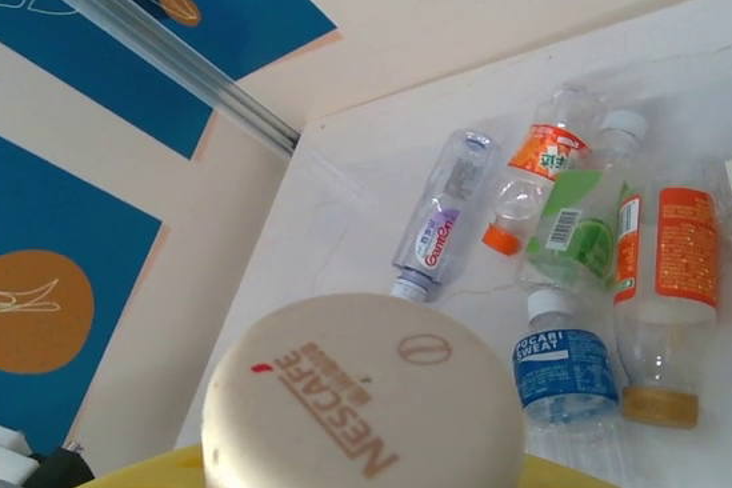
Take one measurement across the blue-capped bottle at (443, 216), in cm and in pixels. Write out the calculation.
Actual size ≈ 5.8 cm
Edge pixels: (417, 205), (472, 229)
Size in pixels = √((472 - 417)² + (229 - 205)²) = 60 px
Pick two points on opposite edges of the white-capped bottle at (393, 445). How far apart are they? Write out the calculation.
Actual size ≈ 3.2 cm
Edge pixels: (203, 445), (523, 445)
Size in pixels = 523 - 203 = 320 px
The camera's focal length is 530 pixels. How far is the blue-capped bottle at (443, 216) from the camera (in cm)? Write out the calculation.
Depth = focal length × actual size / size in pixels = 530 × 5.8 / 60 = 51.2 cm
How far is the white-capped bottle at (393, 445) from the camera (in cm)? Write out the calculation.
Depth = focal length × actual size / size in pixels = 530 × 3.2 / 320 = 5.3 cm
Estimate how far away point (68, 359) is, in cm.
69.8
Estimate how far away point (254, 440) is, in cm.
5.1
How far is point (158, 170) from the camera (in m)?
0.784
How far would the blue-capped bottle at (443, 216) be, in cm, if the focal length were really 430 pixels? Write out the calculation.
Depth = focal length × actual size / size in pixels = 430 × 5.8 / 60 = 41.6 cm
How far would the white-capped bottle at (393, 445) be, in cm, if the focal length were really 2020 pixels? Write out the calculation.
Depth = focal length × actual size / size in pixels = 2020 × 3.2 / 320 = 20.2 cm
